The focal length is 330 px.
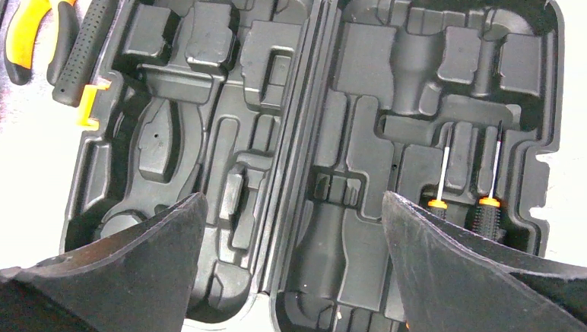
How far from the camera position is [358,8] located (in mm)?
241

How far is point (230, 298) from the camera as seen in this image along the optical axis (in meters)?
0.225

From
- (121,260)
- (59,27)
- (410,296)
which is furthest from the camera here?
(59,27)

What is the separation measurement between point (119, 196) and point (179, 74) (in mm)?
101

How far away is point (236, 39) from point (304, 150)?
10.1 centimetres

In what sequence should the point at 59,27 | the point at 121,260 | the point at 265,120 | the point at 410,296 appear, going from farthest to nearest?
the point at 59,27
the point at 265,120
the point at 410,296
the point at 121,260

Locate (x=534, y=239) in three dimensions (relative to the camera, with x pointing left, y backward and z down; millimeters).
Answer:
(-136, -183, 42)

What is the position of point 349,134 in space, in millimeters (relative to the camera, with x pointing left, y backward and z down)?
(-36, -214, -20)

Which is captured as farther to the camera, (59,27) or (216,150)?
(59,27)

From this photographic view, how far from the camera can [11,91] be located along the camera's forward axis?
284 millimetres

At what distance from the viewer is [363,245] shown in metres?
0.210

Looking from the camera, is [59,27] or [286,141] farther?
[59,27]

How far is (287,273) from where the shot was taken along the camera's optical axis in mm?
203

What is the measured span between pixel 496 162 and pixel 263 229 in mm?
148

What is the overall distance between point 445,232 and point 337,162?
12.0cm

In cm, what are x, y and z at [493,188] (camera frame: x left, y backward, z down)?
(-12.1, -19.7, 1.4)

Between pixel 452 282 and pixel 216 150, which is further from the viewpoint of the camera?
pixel 216 150

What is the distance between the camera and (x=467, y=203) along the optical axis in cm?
20.5

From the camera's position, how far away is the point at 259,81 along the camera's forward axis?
22.4 centimetres

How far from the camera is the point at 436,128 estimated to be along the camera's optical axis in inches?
8.63

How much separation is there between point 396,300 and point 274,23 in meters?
0.198

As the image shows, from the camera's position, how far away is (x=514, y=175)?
189mm

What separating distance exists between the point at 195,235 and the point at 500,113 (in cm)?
20.6
